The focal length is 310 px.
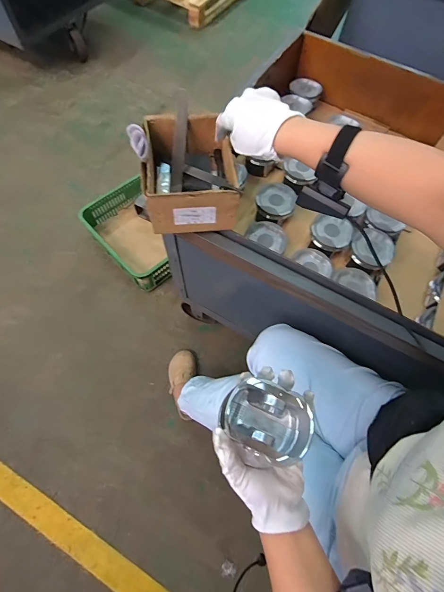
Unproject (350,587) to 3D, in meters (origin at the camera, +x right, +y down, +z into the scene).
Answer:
(0.121, 0.274, 0.289)

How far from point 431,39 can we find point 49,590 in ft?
7.29

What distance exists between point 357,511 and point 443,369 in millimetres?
251

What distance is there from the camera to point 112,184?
1595mm

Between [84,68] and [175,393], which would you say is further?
[84,68]

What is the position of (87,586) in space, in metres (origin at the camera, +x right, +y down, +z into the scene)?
(-0.374, 0.809, 0.856)

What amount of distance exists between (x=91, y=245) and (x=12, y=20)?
3.743 ft

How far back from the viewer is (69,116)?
5.373ft

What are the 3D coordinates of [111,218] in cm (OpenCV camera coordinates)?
(-47.9, -33.6, 133.1)

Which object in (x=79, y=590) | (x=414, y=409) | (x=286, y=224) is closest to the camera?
(x=414, y=409)

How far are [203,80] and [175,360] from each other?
66.39 inches

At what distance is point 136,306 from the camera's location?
45.82 inches

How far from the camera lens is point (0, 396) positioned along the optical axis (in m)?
1.01

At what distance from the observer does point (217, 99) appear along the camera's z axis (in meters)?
1.81

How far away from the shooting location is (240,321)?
91.4cm

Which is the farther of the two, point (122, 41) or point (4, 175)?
point (122, 41)

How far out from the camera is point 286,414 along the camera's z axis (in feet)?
1.18

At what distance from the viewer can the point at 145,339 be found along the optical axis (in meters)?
1.10

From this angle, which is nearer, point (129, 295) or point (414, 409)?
point (414, 409)

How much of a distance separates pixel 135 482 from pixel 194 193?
87.4 centimetres

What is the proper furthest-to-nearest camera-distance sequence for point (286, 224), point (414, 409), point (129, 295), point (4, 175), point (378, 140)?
1. point (4, 175)
2. point (129, 295)
3. point (286, 224)
4. point (414, 409)
5. point (378, 140)

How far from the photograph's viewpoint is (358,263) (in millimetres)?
661

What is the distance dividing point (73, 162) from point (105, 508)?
58.71 inches
